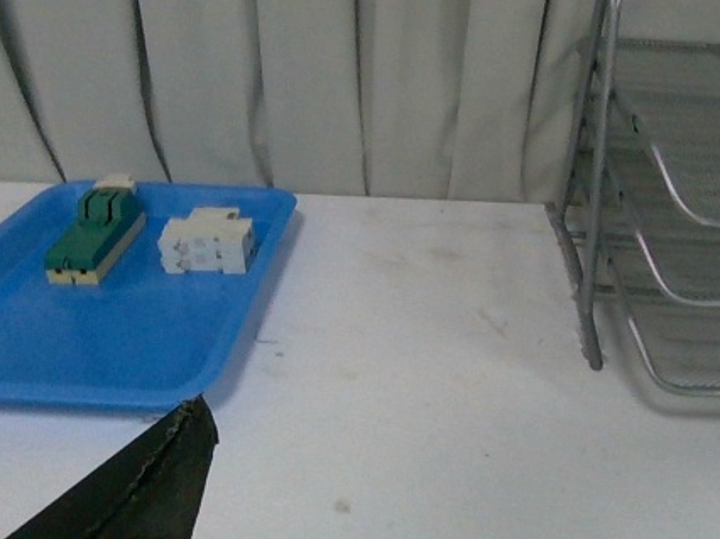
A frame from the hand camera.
<question>Is the green-and-beige block at (x=92, y=232) out past 40 centimetres from the camera?</question>
<answer>yes</answer>
<question>What depth would a depth sensor at the camera report for the point at (x=291, y=337) (cm)? No need to be exact. Say it as you would aloud.</question>
<answer>fifty-five centimetres</answer>
<question>Which is the more faraway one, the point at (x=342, y=137) or the point at (x=418, y=409)?</question>
<answer>the point at (x=342, y=137)</answer>
<question>Need to know if the point at (x=599, y=276) is further from the camera than the rack at (x=602, y=173).</question>
<answer>yes</answer>
<question>depth of the point at (x=550, y=152)
Report lengths in cm. No need to be exact. Say it as you would aloud.</question>
<answer>sixty-nine centimetres</answer>
<question>Tell me the distance between the camera and the point at (x=712, y=386). Report lengths in cm. No need to be exact. Say it as you would aloud.</question>
<answer>forty-five centimetres</answer>
<question>At what distance from the camera does the point at (x=475, y=286) appear (cm)? No need to be exact. Say it as you would aloud.</question>
<answer>sixty-one centimetres</answer>
